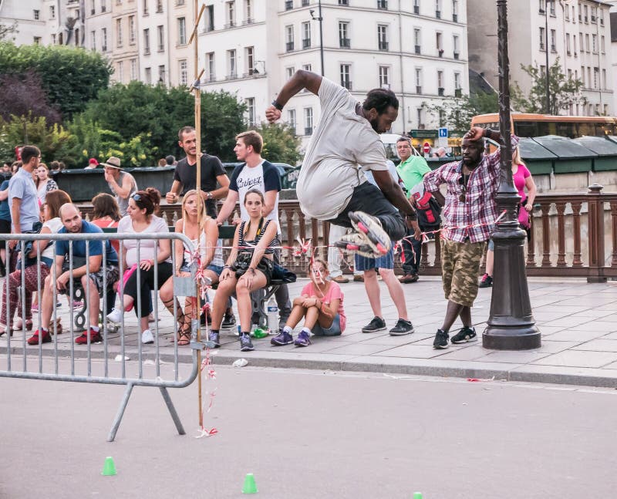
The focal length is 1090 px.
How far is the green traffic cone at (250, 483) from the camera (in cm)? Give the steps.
Edge pixels: (249, 472), (249, 494)
Real size ≈ 10.1 cm
Size in the image = 494 - 472 = 22 px
Depth = focal length · real size / size in the image = 1090 · 10.1 / 22 = 500.4 cm
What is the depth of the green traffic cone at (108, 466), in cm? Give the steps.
Edge pixels: (109, 456), (109, 476)
Real size ≈ 10.1 cm
Size in the image = 476 - 456 = 20 px
Depth = focal length · real size / size in the image = 1090 · 10.1 / 20 = 550.5 cm
